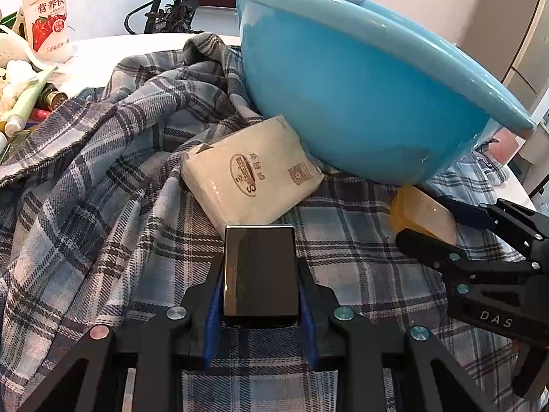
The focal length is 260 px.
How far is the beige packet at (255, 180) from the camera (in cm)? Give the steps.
Physical size ≈ 5.4 cm
Opposite edges: (227, 136), (279, 217)
Size in the image = √((279 - 227)² + (217 - 136)²) = 96 px
Depth = focal length · physical size / size in the image = 260 · 5.4 / 96 = 14.6 cm
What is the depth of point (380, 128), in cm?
13.1
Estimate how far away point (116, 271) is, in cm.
10.6
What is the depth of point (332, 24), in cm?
8.0
